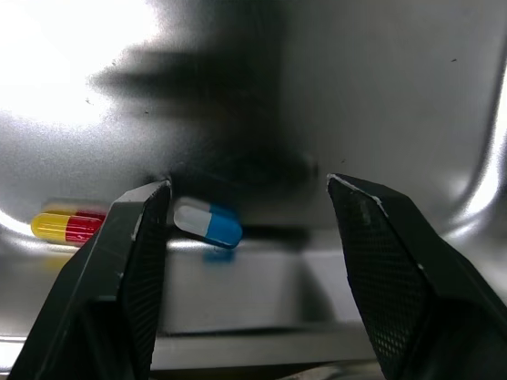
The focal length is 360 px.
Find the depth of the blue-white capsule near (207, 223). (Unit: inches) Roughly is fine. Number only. 4
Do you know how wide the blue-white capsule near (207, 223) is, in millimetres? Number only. 10
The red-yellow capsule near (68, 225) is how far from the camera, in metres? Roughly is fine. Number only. 0.10
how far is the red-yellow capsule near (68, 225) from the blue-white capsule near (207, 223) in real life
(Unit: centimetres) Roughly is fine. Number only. 4
